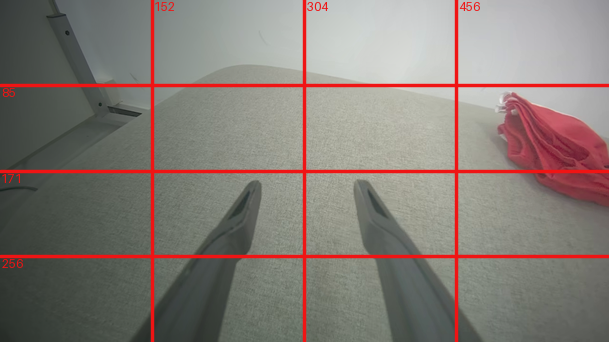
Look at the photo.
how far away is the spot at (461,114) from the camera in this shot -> 0.359 m
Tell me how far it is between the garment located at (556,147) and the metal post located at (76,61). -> 1.071 m
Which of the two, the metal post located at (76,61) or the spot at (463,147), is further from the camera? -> The metal post located at (76,61)
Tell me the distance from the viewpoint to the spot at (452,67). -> 0.555 m
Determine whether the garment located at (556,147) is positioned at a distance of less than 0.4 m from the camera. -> Yep
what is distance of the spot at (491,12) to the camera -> 0.471 m
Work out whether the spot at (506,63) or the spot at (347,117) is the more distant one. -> The spot at (506,63)
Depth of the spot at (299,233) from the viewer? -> 0.188 m
